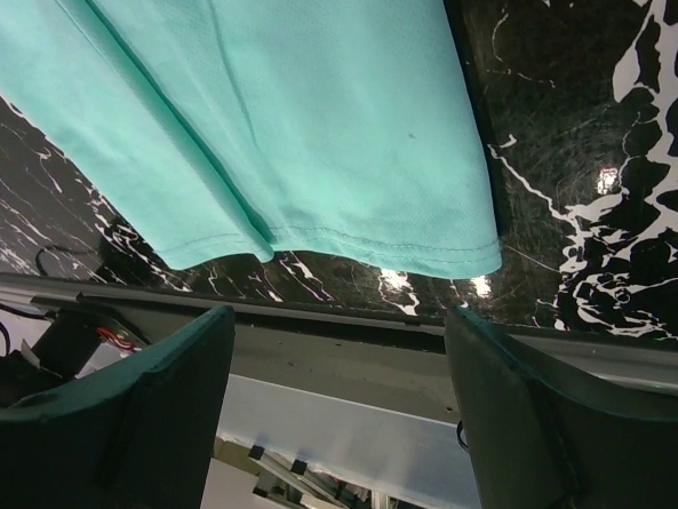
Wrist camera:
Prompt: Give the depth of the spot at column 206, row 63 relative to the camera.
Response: 6.7 inches

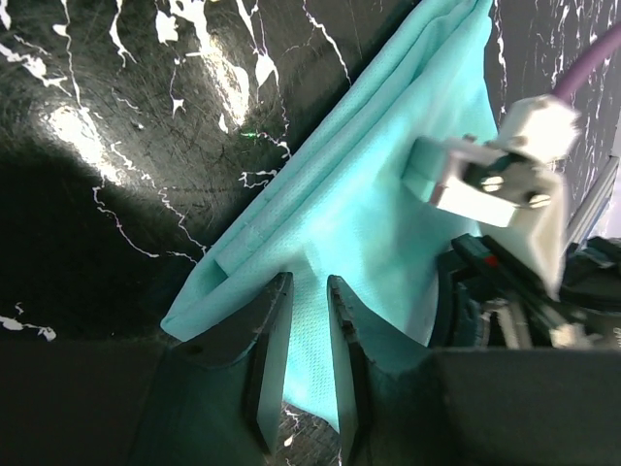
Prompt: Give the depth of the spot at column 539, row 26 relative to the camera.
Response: 10.7 inches

